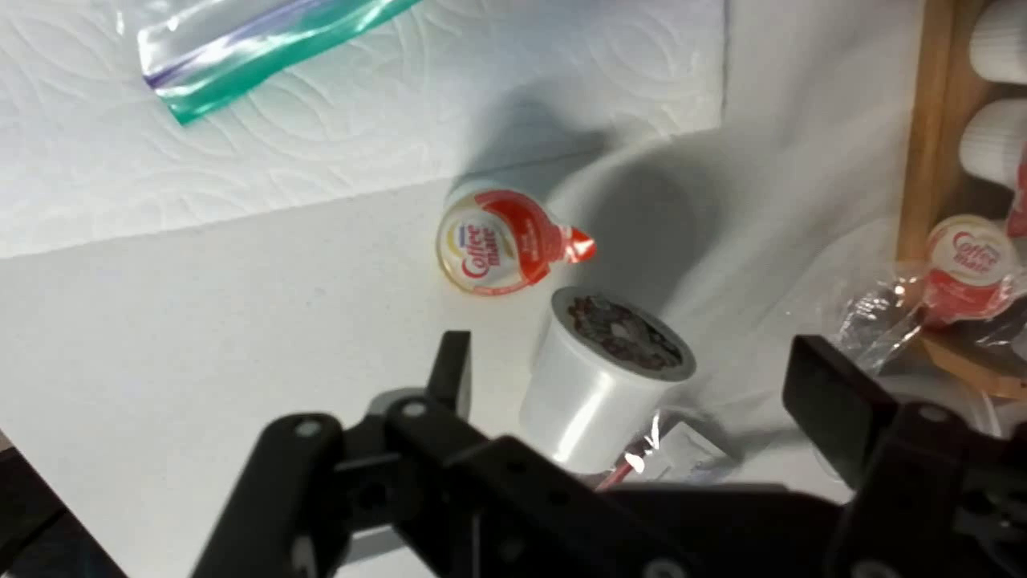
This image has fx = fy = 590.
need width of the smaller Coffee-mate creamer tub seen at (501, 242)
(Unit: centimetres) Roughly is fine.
about 3 centimetres
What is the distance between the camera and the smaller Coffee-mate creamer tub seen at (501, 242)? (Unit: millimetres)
about 168 millimetres
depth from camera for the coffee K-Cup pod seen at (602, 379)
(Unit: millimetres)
about 168 millimetres
